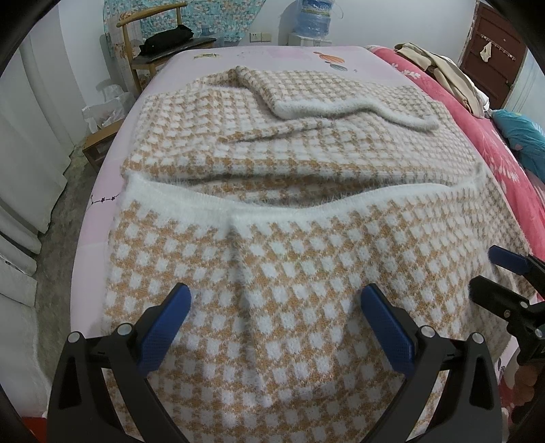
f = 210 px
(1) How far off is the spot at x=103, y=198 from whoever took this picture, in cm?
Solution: 14.5
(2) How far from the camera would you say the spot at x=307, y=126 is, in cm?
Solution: 14.9
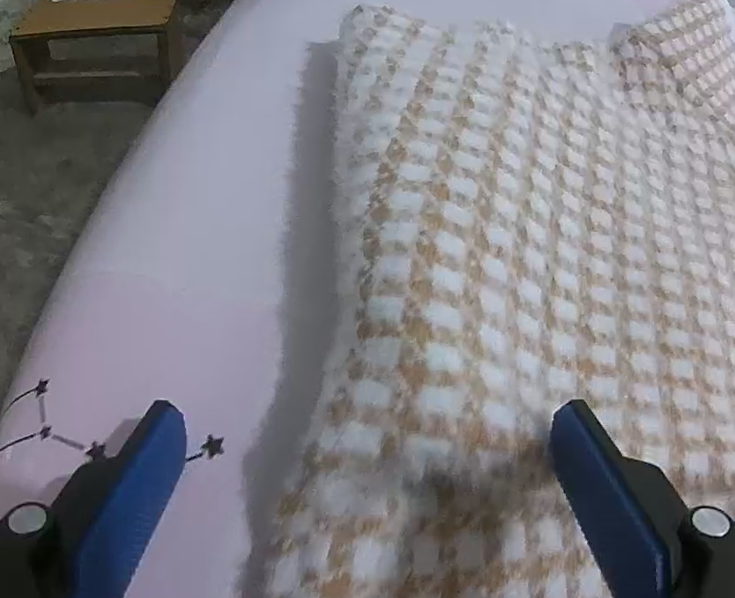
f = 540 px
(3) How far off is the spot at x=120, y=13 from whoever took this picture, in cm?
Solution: 74.4
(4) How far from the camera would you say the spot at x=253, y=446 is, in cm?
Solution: 13.2
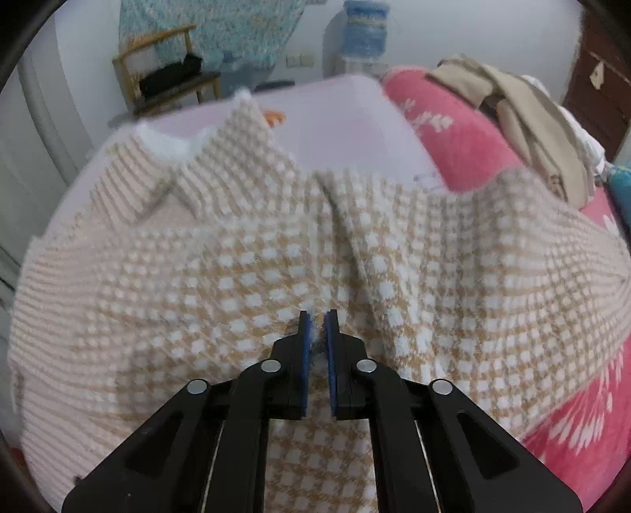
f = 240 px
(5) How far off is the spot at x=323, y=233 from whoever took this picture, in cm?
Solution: 14.3
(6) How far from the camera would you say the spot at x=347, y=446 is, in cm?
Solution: 9.8
